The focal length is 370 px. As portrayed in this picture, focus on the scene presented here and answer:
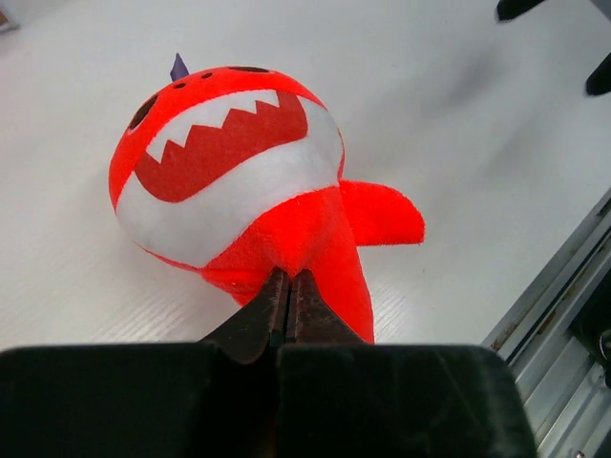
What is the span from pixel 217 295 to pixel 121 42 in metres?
0.229

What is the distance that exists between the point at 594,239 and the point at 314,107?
34.1 cm

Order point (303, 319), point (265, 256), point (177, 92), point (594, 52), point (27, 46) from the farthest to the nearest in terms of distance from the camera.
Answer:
point (594, 52) → point (27, 46) → point (177, 92) → point (265, 256) → point (303, 319)

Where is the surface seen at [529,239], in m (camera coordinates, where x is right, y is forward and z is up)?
(0.208, 0.348, -0.004)

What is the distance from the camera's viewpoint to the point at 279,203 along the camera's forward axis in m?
0.152

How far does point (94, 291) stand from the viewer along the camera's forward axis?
26.3 centimetres

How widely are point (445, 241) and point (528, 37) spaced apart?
10.75 inches

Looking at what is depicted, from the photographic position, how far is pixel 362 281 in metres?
0.172

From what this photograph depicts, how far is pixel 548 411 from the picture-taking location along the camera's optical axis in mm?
310

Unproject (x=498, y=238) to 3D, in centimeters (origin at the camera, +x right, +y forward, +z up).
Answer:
(17.6, 34.2, -0.3)

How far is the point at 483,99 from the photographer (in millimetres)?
379

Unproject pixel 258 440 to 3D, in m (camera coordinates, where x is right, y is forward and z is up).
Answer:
(-0.009, 0.066, -0.037)

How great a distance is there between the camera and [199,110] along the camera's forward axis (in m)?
0.163

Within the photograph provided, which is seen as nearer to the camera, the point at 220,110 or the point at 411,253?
the point at 220,110

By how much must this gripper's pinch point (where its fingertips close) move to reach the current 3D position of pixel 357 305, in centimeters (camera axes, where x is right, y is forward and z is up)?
(2.8, 1.6, -1.5)

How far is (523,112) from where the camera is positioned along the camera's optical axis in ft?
1.265

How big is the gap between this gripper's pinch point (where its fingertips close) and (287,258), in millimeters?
11

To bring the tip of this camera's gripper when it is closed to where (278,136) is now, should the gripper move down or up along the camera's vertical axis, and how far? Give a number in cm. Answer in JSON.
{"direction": "up", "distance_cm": 5.8}

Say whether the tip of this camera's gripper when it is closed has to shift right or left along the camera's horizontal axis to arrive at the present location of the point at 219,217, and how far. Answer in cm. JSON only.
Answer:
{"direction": "left", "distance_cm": 3.1}

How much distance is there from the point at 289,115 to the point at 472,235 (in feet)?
0.780

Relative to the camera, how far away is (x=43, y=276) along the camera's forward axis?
259 millimetres

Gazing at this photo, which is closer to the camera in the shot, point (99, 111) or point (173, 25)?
point (99, 111)

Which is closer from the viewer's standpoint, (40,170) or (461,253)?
(40,170)

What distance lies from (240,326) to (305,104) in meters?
0.122

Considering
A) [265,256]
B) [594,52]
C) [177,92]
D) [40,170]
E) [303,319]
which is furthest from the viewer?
[594,52]

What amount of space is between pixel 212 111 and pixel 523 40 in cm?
41.0

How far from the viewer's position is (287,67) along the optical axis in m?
0.340
